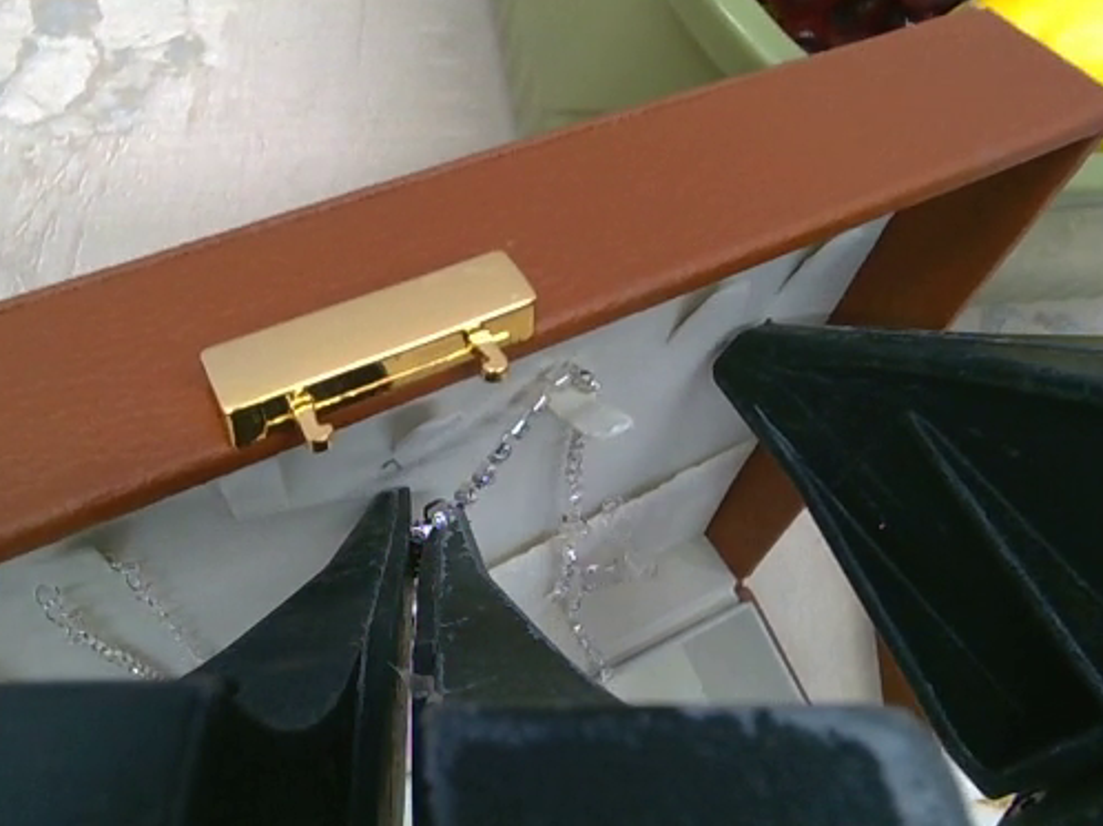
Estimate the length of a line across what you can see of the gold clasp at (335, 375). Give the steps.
True size ≈ 3.5 cm
Opposite edges: (222, 414), (532, 308)
Size in the image = √((532 - 222)² + (414 - 308)²) = 328 px
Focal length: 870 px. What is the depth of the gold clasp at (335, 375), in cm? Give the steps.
Depth = focal length × true size / size in the image = 870 × 3.5 / 328 = 9.3 cm
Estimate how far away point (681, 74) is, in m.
0.199
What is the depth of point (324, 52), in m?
0.344
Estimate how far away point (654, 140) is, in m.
0.116
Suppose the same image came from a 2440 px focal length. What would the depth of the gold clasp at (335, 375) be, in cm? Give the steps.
Depth = focal length × true size / size in the image = 2440 × 3.5 / 328 = 26.0 cm
